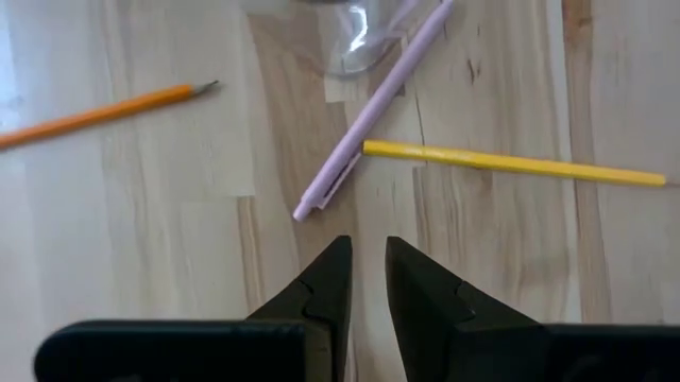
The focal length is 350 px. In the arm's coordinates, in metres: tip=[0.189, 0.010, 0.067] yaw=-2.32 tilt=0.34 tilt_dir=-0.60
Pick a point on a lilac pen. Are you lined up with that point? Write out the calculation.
Lilac pen: pixel (367, 118)
Going straight down, the gripper lands at: (369, 226)
Gap right in the picture ≈ -0.001 m
Gap up in the picture ≈ 0.059 m
Picture right, in the arm's axes = (cos(yaw), sin(yaw)) = (cos(-2.32), sin(-2.32)) = (-0.681, -0.732)
Picture up, in the arm's axes = (-sin(yaw), cos(yaw)) = (0.732, -0.681)
Move = gap right × picture right + gap up × picture up = -0.001 × (-0.681, -0.732) + 0.059 × (0.732, -0.681) = (0.044, -0.039) m
New position = tip + move = (0.189, 0.010) + (0.044, -0.039) = (0.233, -0.029) m
Distance to move = √(0.044² + (-0.039)²) = 0.059 m
Lined up (within 0.02 m)? 0.059 ≥ 0.02, so no
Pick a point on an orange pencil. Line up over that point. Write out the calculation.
Orange pencil: pixel (101, 114)
Going straight down, the gripper lands at: (369, 226)
Gap right in the picture ≈ -0.153 m
Gap up in the picture ≈ 0.064 m
Picture right, in the arm's axes = (cos(yaw), sin(yaw)) = (cos(-2.32), sin(-2.32)) = (-0.681, -0.732)
Picture up, in the arm's axes = (-sin(yaw), cos(yaw)) = (0.732, -0.681)
Move = gap right × picture right + gap up × picture up = -0.153 × (-0.681, -0.732) + 0.064 × (0.732, -0.681) = (0.151, 0.068) m
New position = tip + move = (0.189, 0.010) + (0.151, 0.068) = (0.340, 0.078) m
Distance to move = √(0.151² + 0.068²) = 0.166 m
Lined up already (within 0.02 m)? 0.166 ≥ 0.02, so no
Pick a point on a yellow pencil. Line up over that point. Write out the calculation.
Yellow pencil: pixel (510, 162)
Going straight down, the gripper lands at: (369, 226)
Gap right in the picture ≈ 0.078 m
Gap up in the picture ≈ 0.035 m
Picture right, in the arm's axes = (cos(yaw), sin(yaw)) = (cos(-2.32), sin(-2.32)) = (-0.681, -0.732)
Picture up, in the arm's axes = (-sin(yaw), cos(yaw)) = (0.732, -0.681)
Move = gap right × picture right + gap up × picture up = 0.078 × (-0.681, -0.732) + 0.035 × (0.732, -0.681) = (-0.027, -0.081) m
New position = tip + move = (0.189, 0.010) + (-0.027, -0.081) = (0.162, -0.071) m
Distance to move = √((-0.027)² + (-0.081)²) = 0.085 m
Lined up already (within 0.02 m)? 0.085 ≥ 0.02, so no
